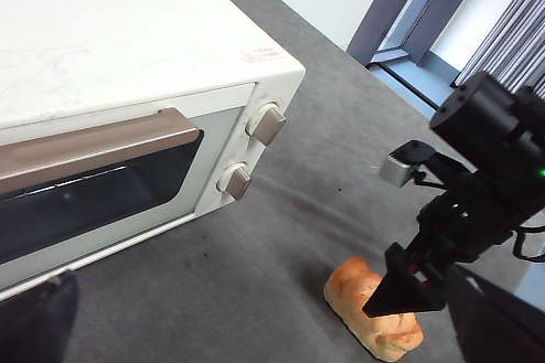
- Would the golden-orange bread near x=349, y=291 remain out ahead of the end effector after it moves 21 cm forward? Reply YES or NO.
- YES
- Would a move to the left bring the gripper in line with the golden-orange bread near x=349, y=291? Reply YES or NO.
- NO
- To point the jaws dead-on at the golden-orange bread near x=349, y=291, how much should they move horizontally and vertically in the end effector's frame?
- 8.4 cm to the right / 22.6 cm down
